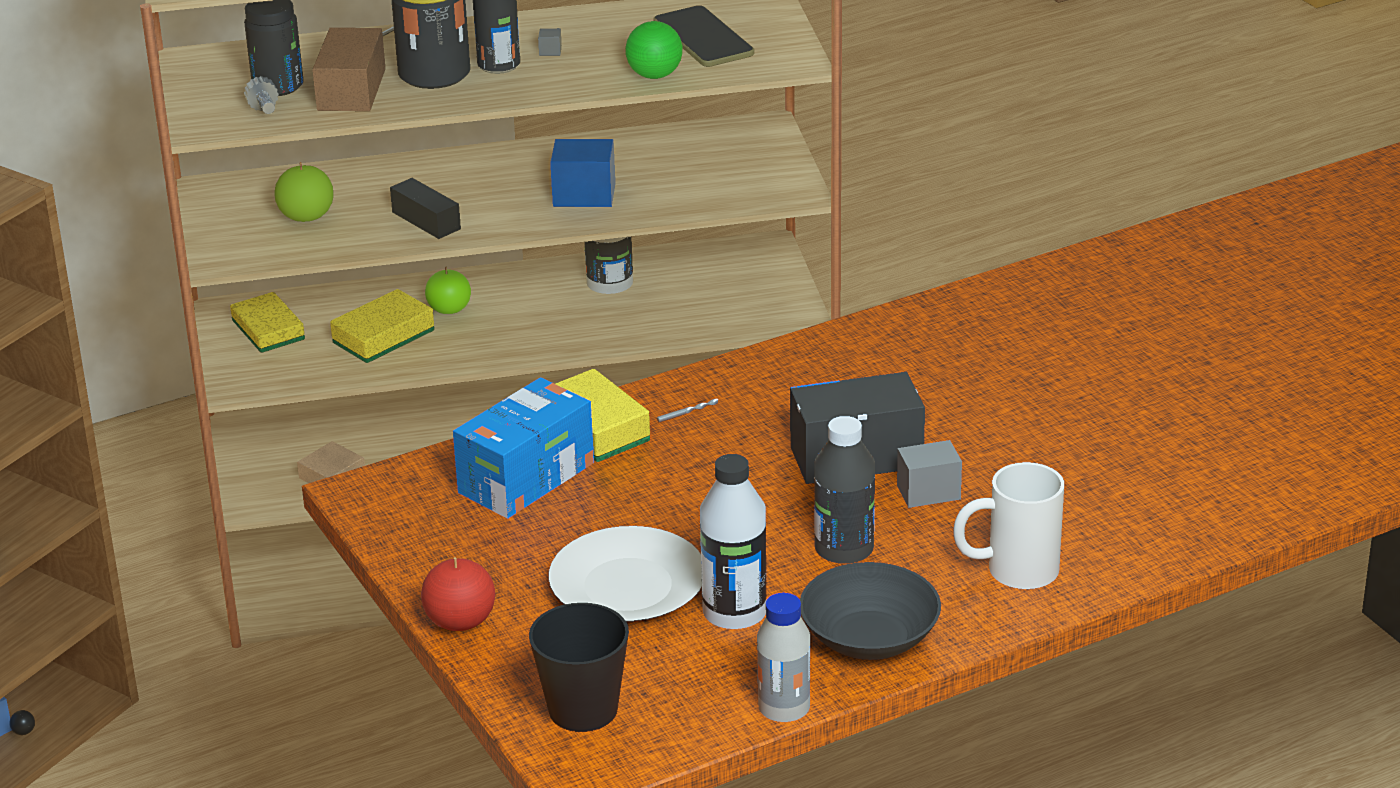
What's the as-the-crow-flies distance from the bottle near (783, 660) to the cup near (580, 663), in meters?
0.17 m
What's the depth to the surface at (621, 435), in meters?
2.81 m
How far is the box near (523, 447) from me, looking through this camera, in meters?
2.71 m
